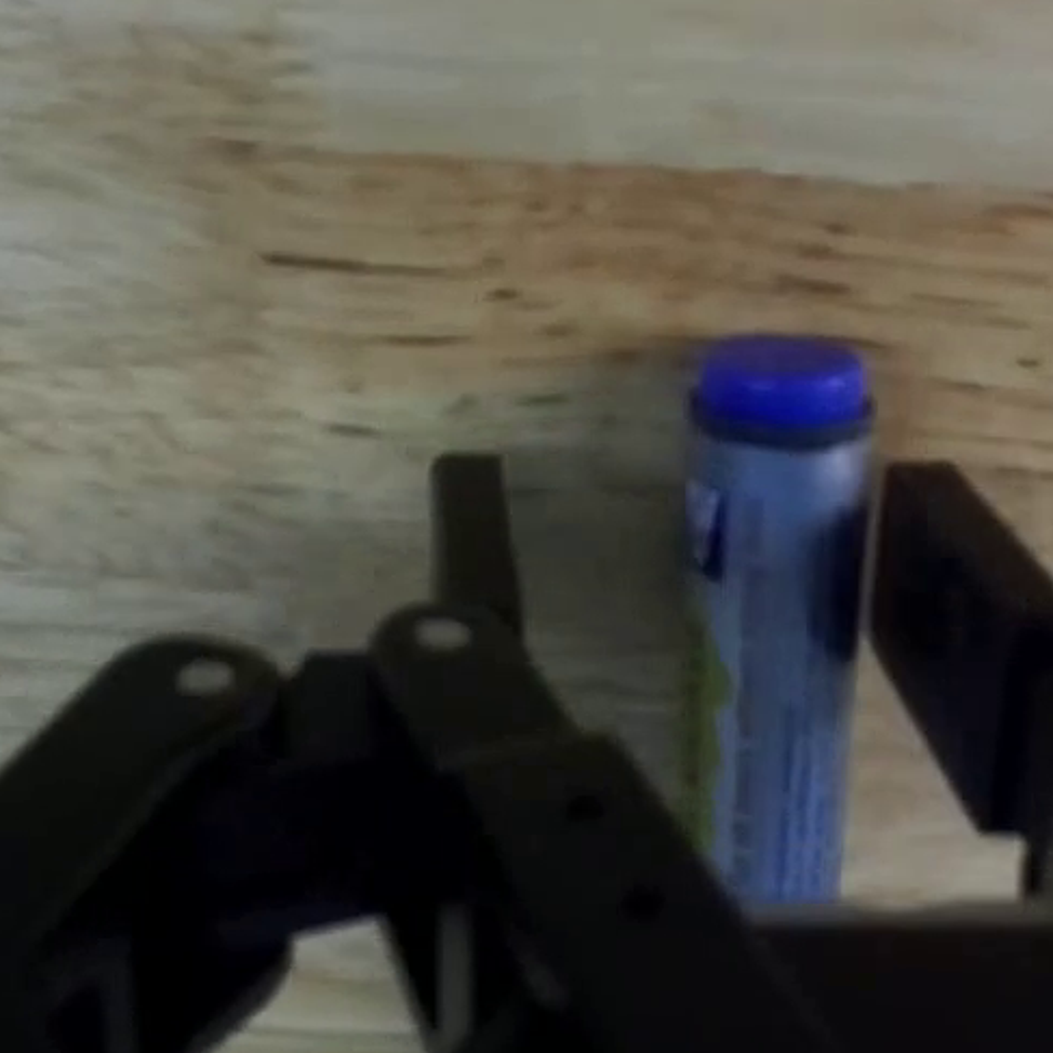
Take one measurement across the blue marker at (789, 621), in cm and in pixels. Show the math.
Real size: about 1.7 cm
Endpoints: (697, 617), (857, 625)
Apparent size = sqrt((857 - 697)^2 + (625 - 617)^2) = 160 px
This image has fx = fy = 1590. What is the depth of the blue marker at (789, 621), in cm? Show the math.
Distance = focal length * real size / apparent size = 1590 * 1.7 / 160 = 16.9 cm
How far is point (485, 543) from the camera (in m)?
0.14
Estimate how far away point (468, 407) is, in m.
0.17
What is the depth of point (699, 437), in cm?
16.4
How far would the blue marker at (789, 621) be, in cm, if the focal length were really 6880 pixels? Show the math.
Distance = focal length * real size / apparent size = 6880 * 1.7 / 160 = 73.1 cm
